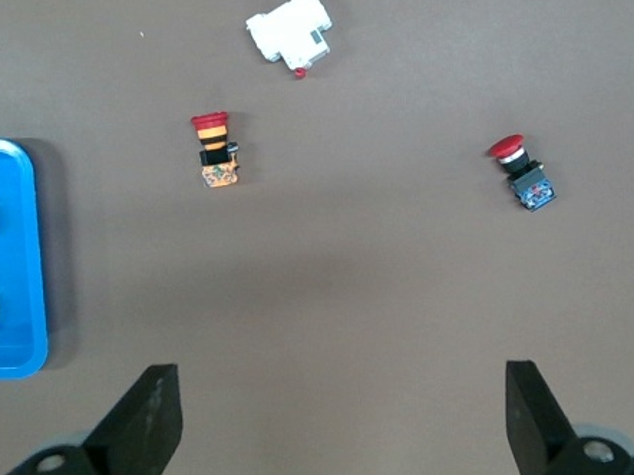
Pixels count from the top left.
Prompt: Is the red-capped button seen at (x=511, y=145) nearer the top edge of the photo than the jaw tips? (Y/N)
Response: Y.

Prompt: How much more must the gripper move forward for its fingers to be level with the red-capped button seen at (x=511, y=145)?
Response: 421 millimeters.

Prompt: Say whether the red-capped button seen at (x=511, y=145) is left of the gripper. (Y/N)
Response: N.

